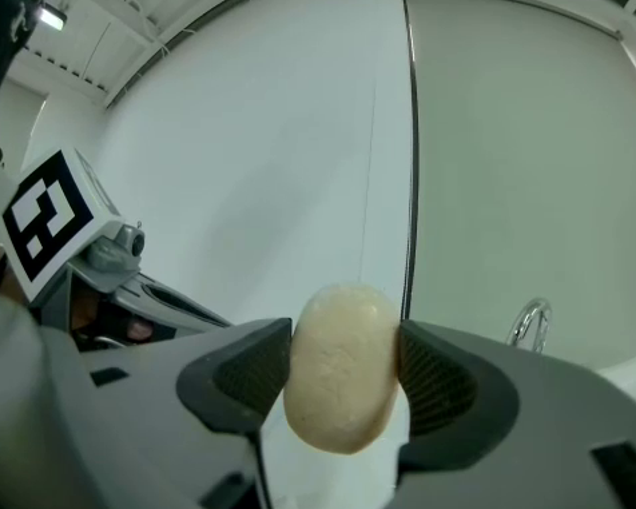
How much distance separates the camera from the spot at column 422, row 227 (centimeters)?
Somewhere near 51.4 centimetres.

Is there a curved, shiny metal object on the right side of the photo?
Yes, there is.

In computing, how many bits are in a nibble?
Four bits

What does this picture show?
A gripper holds a pale, rounded object between its two dark pads in a white room, with a second device bearing a black-and-white marker on the left.

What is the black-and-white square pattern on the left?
It is a printed fiducial marker, the kind that cameras use for tracking.

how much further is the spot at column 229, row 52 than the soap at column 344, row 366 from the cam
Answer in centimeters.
The gap is 60.6 centimetres.

